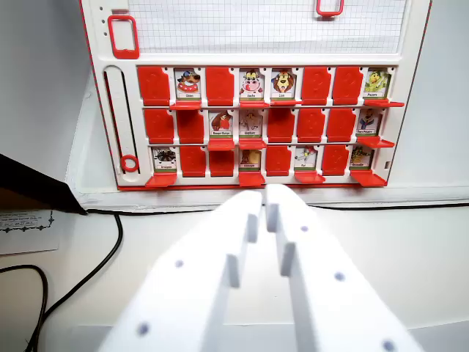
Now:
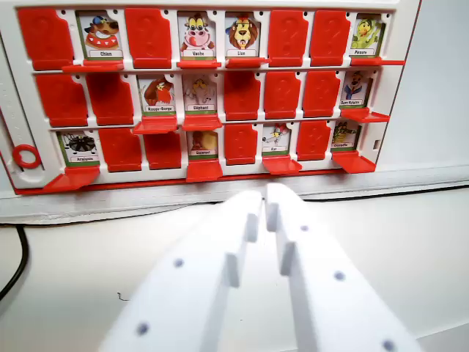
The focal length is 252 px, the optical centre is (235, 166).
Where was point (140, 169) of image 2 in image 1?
[204, 175]
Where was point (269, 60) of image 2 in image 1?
[302, 100]
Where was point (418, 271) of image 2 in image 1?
[424, 272]
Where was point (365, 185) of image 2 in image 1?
[379, 198]
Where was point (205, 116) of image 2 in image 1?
[253, 139]
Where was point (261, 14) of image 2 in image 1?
[297, 69]
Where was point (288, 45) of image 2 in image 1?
[316, 90]
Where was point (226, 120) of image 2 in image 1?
[268, 142]
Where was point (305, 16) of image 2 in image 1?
[329, 70]
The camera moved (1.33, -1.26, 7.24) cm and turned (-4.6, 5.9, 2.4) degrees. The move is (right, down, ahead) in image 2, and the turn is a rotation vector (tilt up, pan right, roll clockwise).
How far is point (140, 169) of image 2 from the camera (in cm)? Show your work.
In image 1: (204, 175)
Lens distortion: small
Without the rotation = (204, 175) rotated by (4.6, -5.9, -2.4) degrees = (177, 157)
Parallax in x = 177 - 140 = 37 px
Pixels from centre = 177 - 235 = -58 px
Depth = (focal length * move right - pixels from centre * move ahead) / parallax = (252 * 1.33 - (-58) * 7.24) / 37 = (335.16 - (-419.92)) / 37 = 755.08 / 37 = 20.4 cm
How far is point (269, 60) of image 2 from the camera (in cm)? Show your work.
In image 1: (302, 100)
Lens distortion: small
Without the rotation = (302, 100) rotated by (4.6, -5.9, -2.4) degrees = (273, 77)
Parallax in y = 77 - 60 = 17 px
Pixels from centre = 77 - 166 = -89 px
Depth = (focal length * move down - pixels from centre * move ahead) / parallax = (252 * (-1.26) - (-89) * 7.24) / 17 = (-317.52 - (-644.36)) / 17 = 326.84 / 17 = 19.2 cm
